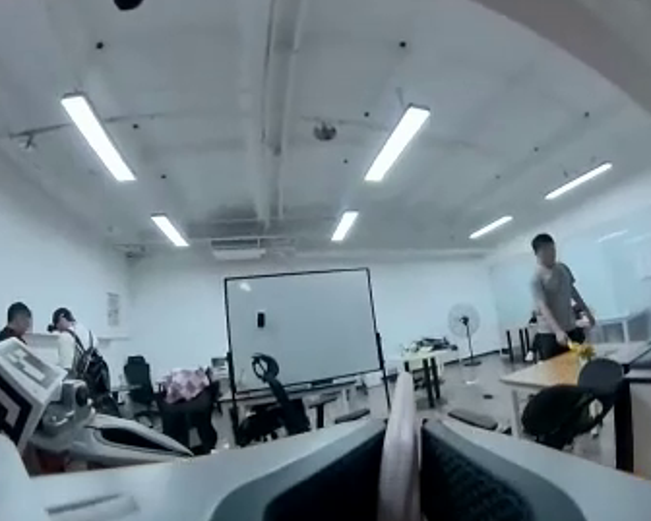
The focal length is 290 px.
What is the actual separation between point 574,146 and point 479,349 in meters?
4.665

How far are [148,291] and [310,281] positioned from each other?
4.723m

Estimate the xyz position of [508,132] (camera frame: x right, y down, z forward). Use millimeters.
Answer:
(2607, -2006, 3644)

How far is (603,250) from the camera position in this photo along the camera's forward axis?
3761mm

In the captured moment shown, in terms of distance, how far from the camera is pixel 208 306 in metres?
5.775

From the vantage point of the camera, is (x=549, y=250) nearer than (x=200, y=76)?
Yes

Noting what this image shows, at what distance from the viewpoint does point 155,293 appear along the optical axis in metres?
5.766

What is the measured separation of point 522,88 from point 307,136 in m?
2.779

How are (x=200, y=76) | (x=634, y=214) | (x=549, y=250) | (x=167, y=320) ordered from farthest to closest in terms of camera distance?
(x=167, y=320)
(x=634, y=214)
(x=200, y=76)
(x=549, y=250)

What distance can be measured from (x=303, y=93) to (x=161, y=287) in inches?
182.36

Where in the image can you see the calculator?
[398, 514]

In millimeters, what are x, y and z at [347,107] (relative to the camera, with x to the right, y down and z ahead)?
(193, -1798, 3308)

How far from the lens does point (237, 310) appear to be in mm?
2414

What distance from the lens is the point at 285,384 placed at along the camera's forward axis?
90.44 inches

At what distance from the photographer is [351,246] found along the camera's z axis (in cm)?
592.8

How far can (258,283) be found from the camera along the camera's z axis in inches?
98.02

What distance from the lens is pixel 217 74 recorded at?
102.05 inches

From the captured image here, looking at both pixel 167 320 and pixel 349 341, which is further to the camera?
pixel 167 320
